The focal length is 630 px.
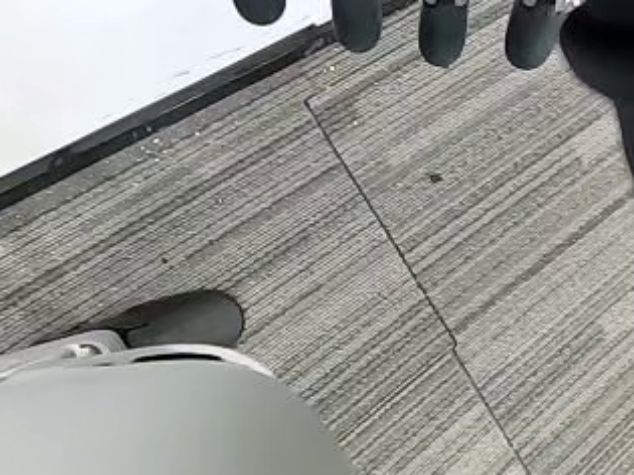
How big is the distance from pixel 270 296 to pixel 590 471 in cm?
40.8

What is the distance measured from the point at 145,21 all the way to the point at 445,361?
419 mm

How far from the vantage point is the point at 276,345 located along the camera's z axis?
0.599m

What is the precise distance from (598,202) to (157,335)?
0.501 m

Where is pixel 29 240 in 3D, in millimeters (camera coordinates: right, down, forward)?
(-238, 1, 563)

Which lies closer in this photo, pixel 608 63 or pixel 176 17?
pixel 608 63

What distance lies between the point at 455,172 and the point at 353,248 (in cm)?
14.3

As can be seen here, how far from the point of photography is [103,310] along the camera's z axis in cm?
57.1

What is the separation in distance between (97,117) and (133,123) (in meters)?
0.033

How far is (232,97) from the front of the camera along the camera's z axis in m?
0.608

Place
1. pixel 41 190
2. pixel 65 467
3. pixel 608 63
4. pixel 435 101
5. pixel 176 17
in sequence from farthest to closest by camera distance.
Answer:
pixel 435 101 → pixel 41 190 → pixel 176 17 → pixel 65 467 → pixel 608 63

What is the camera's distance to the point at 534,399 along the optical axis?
2.170 feet

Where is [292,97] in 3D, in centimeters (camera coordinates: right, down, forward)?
(-2.3, -14.0, 62.1)

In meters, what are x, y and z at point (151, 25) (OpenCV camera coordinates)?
(-0.121, -0.159, 0.479)

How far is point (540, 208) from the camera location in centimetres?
68.0

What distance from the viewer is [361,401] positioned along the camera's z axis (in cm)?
61.4

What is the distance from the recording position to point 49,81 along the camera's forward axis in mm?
482

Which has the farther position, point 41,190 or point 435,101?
point 435,101

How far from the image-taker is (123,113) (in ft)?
1.842

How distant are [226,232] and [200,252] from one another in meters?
0.029

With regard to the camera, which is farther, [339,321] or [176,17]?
[339,321]

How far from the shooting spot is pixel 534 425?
65.9 cm

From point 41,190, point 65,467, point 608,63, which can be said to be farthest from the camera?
point 41,190
